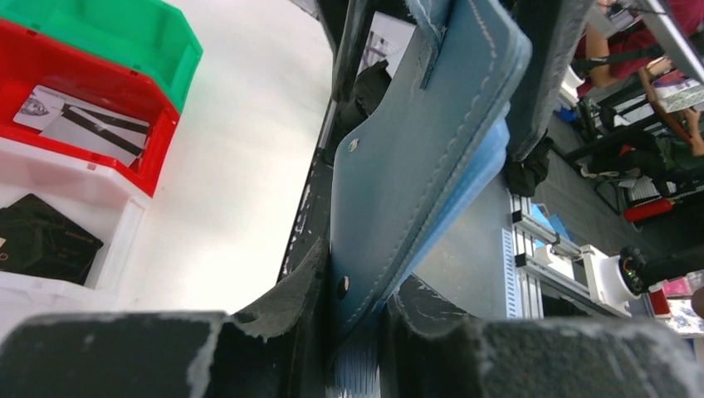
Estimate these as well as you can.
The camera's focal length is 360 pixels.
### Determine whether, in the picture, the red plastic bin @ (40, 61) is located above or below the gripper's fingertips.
Above.

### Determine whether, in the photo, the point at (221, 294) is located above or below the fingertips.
Below.

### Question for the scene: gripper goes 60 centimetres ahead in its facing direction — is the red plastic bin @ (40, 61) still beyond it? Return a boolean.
False

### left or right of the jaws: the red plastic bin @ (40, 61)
Left.

